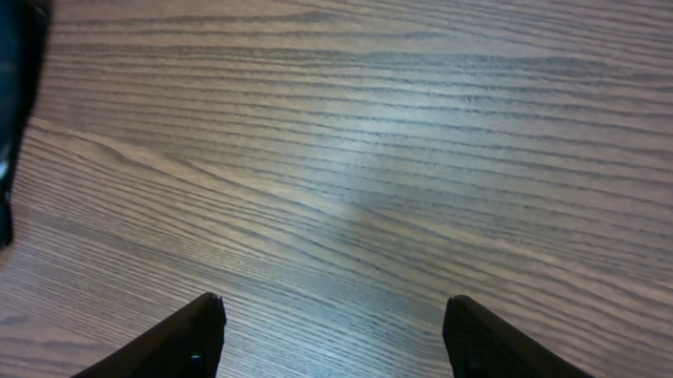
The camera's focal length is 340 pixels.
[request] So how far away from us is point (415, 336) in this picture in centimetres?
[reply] 23.2 cm
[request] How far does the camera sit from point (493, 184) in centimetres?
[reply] 21.7 cm
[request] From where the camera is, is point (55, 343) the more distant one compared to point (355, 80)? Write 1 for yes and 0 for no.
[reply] 1
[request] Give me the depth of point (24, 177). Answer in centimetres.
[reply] 27.6 cm
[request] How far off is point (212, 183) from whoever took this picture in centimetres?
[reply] 24.9 cm
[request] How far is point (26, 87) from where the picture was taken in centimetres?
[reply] 27.0 cm
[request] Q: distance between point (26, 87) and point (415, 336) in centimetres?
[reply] 35.4 cm
